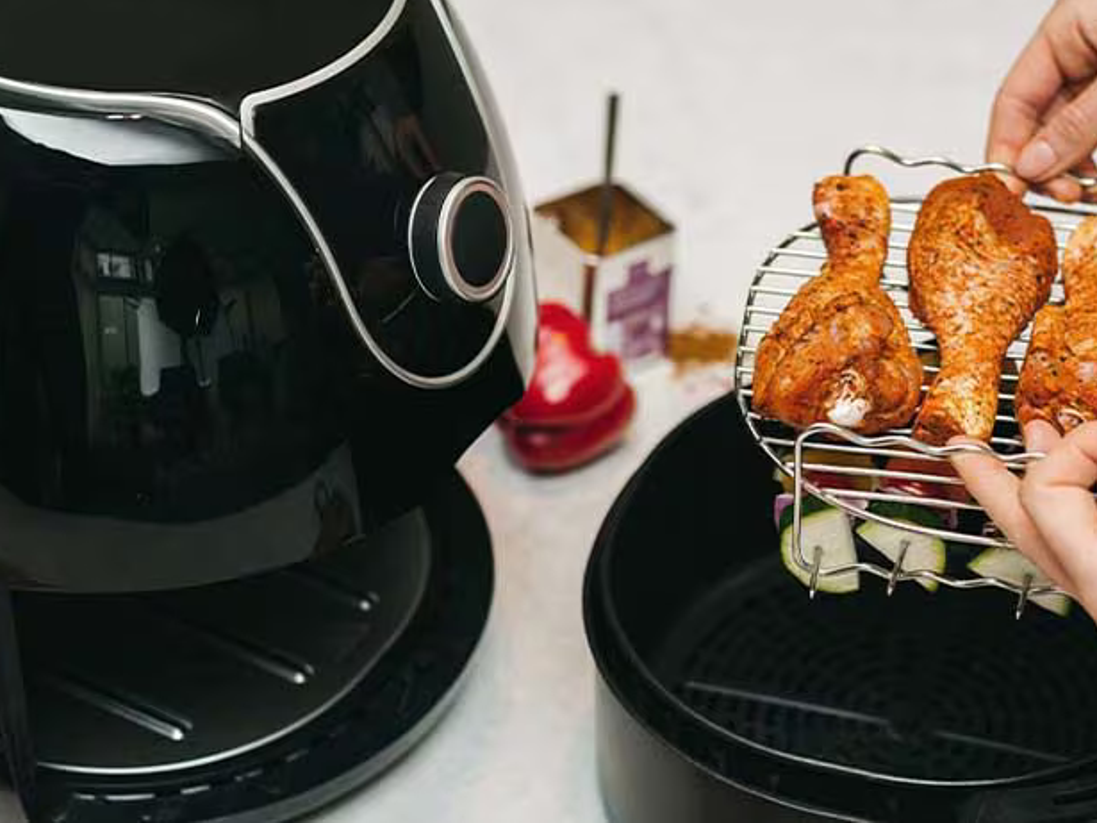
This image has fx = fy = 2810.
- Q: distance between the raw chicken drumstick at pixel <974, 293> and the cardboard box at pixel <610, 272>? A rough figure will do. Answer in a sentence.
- The cardboard box at pixel <610, 272> lies at a distance from the raw chicken drumstick at pixel <974, 293> of about 24 cm.
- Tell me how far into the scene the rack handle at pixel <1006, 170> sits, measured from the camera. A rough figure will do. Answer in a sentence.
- From the lens, the rack handle at pixel <1006, 170> is about 113 cm away.
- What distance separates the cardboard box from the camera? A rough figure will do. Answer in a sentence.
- The distance between the lens and the cardboard box is 124 cm.
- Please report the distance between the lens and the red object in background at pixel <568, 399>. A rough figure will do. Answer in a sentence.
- From the lens, the red object in background at pixel <568, 399> is about 120 cm away.
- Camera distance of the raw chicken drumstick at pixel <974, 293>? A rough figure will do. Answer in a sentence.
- The estimated depth of the raw chicken drumstick at pixel <974, 293> from the camera is 105 cm.
